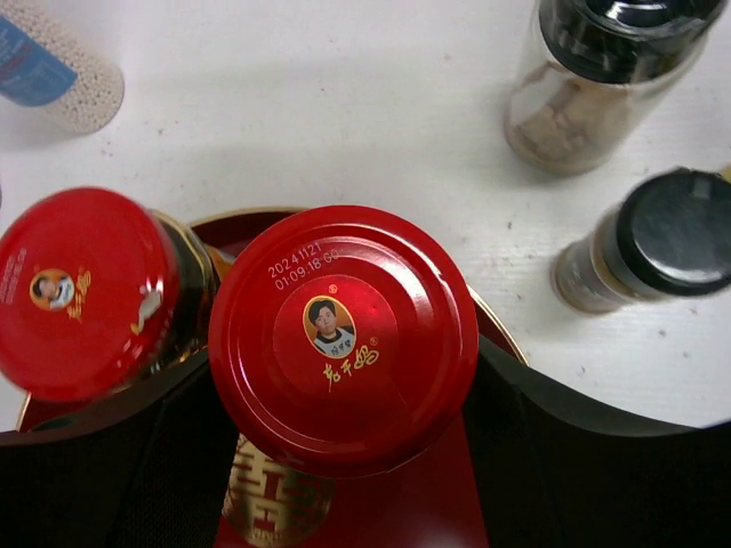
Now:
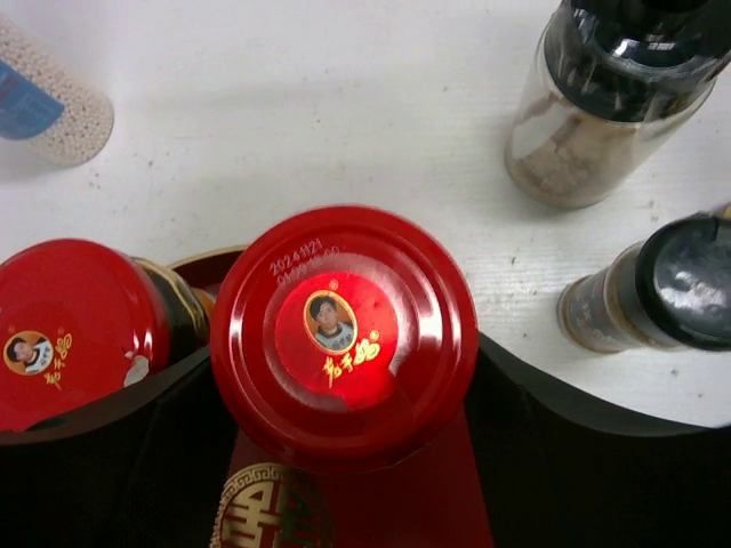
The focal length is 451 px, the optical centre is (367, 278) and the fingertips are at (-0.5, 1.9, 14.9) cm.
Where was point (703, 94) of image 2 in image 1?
[692, 54]
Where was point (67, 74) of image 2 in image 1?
[80, 43]
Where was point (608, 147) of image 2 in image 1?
[602, 112]
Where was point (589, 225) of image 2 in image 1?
[586, 191]
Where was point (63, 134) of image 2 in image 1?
[76, 101]
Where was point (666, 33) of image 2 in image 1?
out of view
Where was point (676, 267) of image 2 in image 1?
[654, 220]
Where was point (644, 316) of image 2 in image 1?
[626, 268]
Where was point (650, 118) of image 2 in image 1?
[638, 78]
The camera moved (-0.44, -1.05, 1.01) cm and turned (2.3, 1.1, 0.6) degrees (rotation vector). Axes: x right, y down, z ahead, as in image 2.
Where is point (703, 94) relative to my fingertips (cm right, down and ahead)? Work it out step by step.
Match in image 1: (692, 54)
Lens distortion: small
Without the rotation = (692, 54) rotated by (-2.3, -1.1, -0.6) degrees = (671, 76)
Disparity in x = 671 - 703 = -32 px
Pixels from centre = 671 - 367 = 304 px
Depth = (focal length · move right - pixels from centre · move ahead) / disparity = (451 · (-0.44) - 304 · 1.01) / (-32) = (-198.44 - 307.04) / (-32) = -505.48 / (-32) = 15.8 cm
Right of the camera = (x - centre x) · depth / focal length = (703 - 367) · 15.8 / 451 = 11.8 cm
Down from the camera = (y - centre y) · depth / focal length = (94 - 278) · 15.8 / 451 = -6.4 cm
From the fingertips = (right, down, depth) - fingertips = (11.8, -6.4, 15.8) - (-0.5, 1.9, 14.9) = (12.3, -8.3, 0.9) cm
Between the fingers? no
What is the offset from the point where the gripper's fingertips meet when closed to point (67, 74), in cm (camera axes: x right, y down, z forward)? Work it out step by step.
Match in image 1: (80, 43)
Lens distortion: small
Without the rotation = (80, 43) rotated by (-2.3, -1.1, -0.6) degrees = (71, 66)
Disparity in y = 66 - 74 = -8 px, too small to triangulate
Estimated depth ≈ 26.9 cm
Right of the camera ≈ -18.2 cm
Down from the camera ≈ -12.3 cm
From the fingertips = (right, down, depth) - fingertips = (-18.2, -12.3, 26.9) - (-0.5, 1.9, 14.9) = (-17.7, -14.2, 12.0) cm
Between the fingers? no
